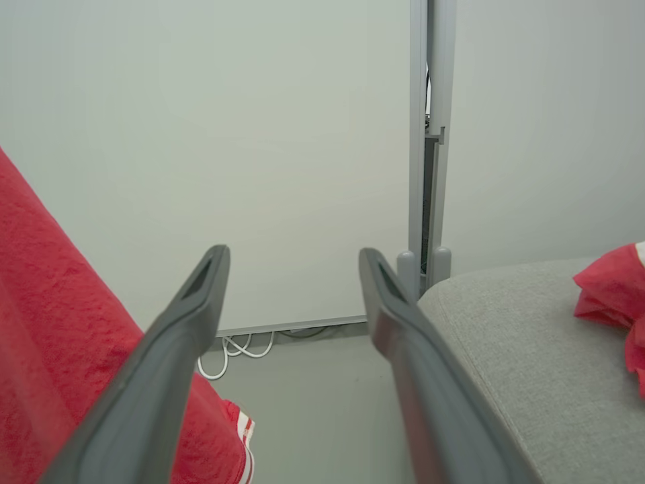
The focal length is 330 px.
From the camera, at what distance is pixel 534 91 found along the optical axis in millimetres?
632

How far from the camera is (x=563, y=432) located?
0.244 m

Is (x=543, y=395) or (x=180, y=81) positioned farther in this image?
(x=180, y=81)

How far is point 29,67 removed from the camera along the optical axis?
536 mm

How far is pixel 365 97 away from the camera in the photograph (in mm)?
614

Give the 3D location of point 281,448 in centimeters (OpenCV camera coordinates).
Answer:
(-7.7, 38.6, 60.5)

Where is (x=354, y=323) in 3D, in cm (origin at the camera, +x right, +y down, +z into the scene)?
(8.6, 22.5, 91.6)

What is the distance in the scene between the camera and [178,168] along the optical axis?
0.636m

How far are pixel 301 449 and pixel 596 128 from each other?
0.845 meters

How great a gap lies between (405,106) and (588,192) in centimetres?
44.9

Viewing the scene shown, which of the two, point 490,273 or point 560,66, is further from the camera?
point 560,66

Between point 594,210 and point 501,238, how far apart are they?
8.15 inches

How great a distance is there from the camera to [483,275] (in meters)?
0.459

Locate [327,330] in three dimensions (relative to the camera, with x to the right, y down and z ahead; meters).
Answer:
(0.012, 0.241, 0.900)

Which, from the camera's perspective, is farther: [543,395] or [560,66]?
[560,66]

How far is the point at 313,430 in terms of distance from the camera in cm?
63.6

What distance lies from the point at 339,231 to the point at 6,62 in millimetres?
712

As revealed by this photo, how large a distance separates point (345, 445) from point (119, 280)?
602mm

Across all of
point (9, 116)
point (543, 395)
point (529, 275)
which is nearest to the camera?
point (543, 395)

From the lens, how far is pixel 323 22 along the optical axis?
0.557 metres

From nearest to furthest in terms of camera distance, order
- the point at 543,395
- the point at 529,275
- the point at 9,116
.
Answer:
the point at 543,395, the point at 529,275, the point at 9,116

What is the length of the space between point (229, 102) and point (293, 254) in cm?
33.8

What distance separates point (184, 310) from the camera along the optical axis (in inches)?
3.02
